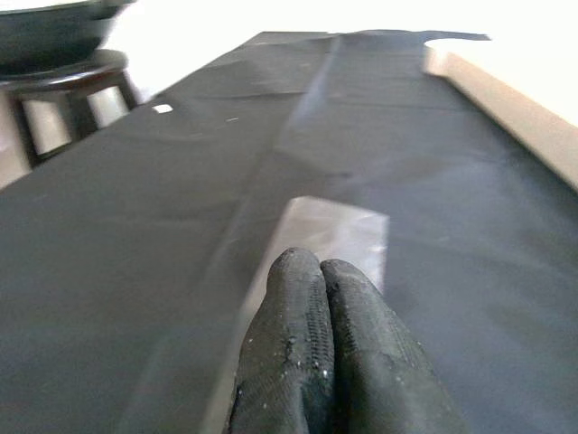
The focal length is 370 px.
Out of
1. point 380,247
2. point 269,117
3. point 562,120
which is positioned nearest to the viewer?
point 380,247

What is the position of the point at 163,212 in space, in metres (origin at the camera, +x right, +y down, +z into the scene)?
(-0.083, -0.004, 0.233)

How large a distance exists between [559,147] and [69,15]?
0.864m

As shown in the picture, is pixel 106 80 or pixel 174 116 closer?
pixel 174 116

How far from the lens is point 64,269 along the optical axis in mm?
196

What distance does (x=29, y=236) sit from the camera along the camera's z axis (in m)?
0.221

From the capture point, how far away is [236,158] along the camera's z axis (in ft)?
0.967

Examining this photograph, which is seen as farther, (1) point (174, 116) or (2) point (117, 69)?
(2) point (117, 69)

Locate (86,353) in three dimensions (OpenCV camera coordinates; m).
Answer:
(-0.088, 0.056, 0.155)

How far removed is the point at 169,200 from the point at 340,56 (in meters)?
0.438

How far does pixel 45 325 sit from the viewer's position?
168 mm

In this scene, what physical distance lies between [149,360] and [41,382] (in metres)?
0.042

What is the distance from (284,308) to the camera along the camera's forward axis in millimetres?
68

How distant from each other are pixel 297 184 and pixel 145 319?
0.134m

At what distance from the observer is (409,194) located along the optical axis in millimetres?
248

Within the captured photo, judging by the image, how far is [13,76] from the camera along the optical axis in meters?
0.751

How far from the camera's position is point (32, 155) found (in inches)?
34.11
